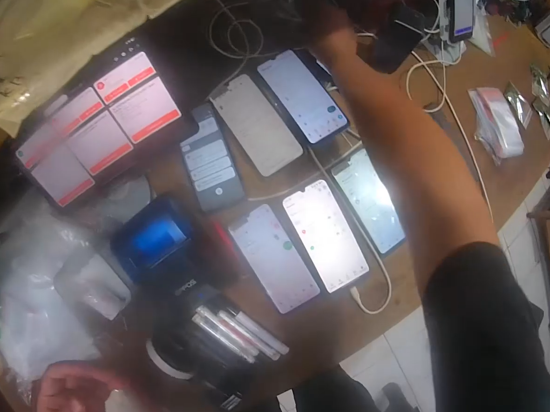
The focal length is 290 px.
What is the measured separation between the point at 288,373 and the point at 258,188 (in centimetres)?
30.3

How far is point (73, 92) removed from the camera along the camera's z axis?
10.42 inches

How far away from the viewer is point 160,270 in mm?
406

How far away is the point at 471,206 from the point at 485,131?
0.398 meters

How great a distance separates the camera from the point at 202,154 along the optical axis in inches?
16.22

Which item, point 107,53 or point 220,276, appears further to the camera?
point 220,276

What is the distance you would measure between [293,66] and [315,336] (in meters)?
0.431

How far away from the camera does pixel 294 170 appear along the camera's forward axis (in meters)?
0.420

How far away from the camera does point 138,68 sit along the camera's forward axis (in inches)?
11.09

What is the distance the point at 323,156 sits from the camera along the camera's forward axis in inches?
16.63

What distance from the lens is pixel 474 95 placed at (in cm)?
44.4

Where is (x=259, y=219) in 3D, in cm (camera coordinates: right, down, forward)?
(-2.2, 1.9, 41.3)

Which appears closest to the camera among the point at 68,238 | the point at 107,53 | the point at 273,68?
the point at 107,53

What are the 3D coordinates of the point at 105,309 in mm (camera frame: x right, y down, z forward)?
(-277, 173, 390)

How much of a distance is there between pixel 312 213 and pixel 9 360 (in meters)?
0.822

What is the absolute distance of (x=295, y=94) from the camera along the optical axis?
0.421 metres

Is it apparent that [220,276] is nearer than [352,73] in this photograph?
No

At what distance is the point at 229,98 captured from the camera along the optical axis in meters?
0.419

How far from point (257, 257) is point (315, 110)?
238mm

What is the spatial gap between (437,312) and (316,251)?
0.242 meters

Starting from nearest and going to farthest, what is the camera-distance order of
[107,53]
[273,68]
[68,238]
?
[107,53]
[68,238]
[273,68]

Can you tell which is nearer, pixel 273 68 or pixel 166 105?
pixel 166 105

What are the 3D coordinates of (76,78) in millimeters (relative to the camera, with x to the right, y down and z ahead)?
(-237, -157, 258)
